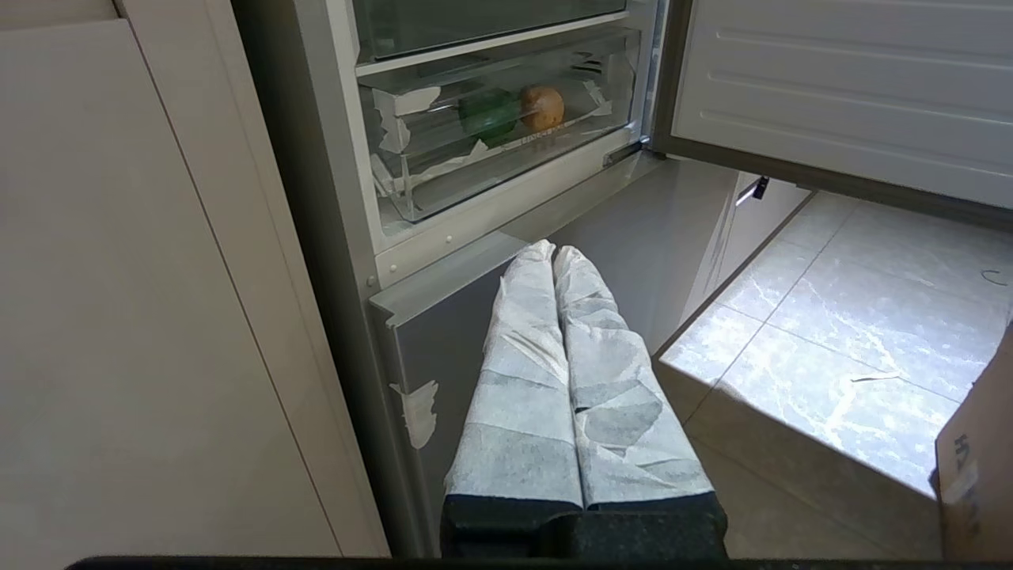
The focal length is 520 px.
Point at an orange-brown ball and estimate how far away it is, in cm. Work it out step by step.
Position in the image: (542, 107)
Edges: (541, 85), (544, 130)
Apparent size = √((544 - 541)² + (130 - 85)²) = 45 px
Actual size ≈ 6.1 cm
Distance from the camera = focal length × actual size / apparent size = 520 × 6.1 / 45 = 70.5 cm
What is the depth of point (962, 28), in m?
0.52
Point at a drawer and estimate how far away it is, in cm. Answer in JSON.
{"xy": [506, 127], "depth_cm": 65.0}
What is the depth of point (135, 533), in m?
0.52
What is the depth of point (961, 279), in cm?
178.6
